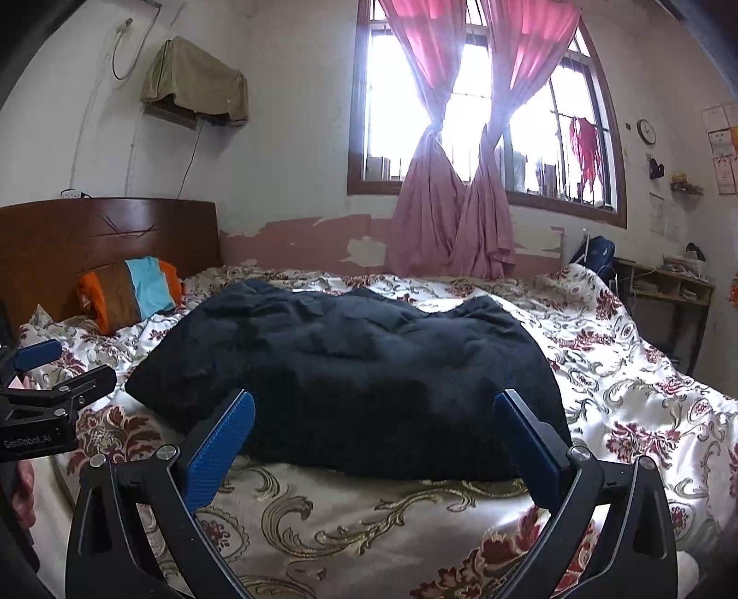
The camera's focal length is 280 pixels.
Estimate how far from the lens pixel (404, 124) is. About 143.5 cm
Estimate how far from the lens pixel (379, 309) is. About 37.2 cm
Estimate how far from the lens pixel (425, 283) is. About 124.1 cm
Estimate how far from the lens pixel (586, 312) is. About 100.3 cm
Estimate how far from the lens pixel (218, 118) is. About 145.4 cm
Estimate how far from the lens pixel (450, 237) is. About 143.1 cm
